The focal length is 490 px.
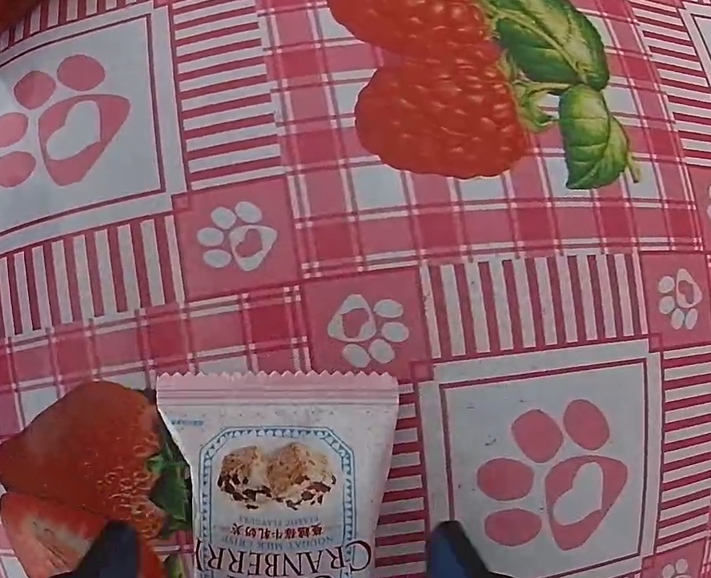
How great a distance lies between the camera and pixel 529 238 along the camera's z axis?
0.134 metres

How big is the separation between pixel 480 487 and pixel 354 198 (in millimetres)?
86

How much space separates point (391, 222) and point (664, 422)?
0.106m

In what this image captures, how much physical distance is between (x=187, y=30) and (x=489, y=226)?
0.347 ft

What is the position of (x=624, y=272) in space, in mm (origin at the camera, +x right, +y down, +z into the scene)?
(82, -9, 136)

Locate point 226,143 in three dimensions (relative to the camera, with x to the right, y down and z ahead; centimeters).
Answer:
(-3.4, -4.1, 13.0)

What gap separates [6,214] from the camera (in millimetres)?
126

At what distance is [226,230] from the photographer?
0.423ft

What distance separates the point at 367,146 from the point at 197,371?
0.077 m

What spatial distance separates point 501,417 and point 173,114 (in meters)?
0.125

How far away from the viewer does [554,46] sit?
5.58 inches

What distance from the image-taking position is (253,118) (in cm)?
13.1

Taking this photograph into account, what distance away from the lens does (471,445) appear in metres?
0.129

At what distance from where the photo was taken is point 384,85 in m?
0.135

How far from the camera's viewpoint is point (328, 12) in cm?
13.6

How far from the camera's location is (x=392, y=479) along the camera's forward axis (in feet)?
0.415

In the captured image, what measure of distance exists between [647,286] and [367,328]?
8.9 centimetres

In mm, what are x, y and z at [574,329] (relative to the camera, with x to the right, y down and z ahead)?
(63, 9, 133)
